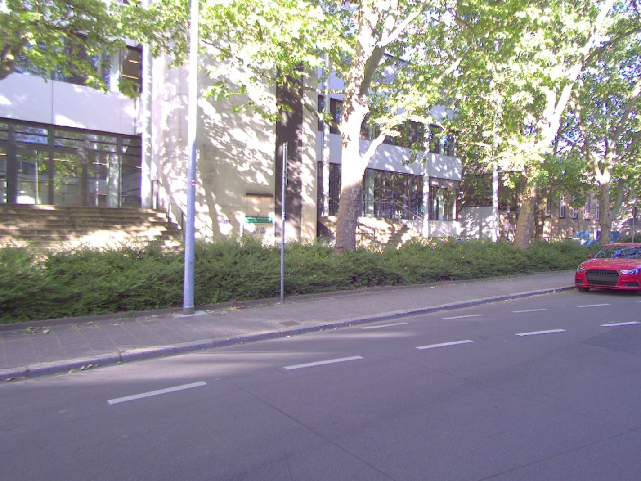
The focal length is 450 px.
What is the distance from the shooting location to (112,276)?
26.3ft

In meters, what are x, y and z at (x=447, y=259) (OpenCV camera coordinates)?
(3.88, 0.55, 13.47)

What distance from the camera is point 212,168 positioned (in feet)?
55.8

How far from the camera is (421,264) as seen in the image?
41.6ft

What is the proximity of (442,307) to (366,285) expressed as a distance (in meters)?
2.16

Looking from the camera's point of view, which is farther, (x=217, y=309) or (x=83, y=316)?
(x=217, y=309)

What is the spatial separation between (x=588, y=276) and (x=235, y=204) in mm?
12351

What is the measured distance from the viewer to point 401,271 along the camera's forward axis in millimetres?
11893

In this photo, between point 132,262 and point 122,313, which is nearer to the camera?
point 122,313

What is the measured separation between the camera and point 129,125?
19.8 meters

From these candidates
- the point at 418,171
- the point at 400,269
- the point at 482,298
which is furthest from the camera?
the point at 418,171

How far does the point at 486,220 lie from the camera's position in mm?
42356

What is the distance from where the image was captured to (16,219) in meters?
13.3

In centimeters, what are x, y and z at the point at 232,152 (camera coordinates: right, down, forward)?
(-339, -328, 1747)

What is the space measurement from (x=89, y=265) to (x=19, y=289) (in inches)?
48.5

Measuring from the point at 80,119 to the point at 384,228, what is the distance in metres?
13.9

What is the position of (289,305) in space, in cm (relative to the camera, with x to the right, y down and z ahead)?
(-62, 124, 896)

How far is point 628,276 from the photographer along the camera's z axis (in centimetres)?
1153

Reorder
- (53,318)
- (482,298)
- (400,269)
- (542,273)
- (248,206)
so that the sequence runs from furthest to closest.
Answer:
(248,206)
(542,273)
(400,269)
(482,298)
(53,318)

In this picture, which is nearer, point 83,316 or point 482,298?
point 83,316

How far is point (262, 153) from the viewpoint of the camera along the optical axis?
719 inches

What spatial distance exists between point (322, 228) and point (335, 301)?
38.7 ft

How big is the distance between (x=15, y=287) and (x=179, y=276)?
2561 millimetres
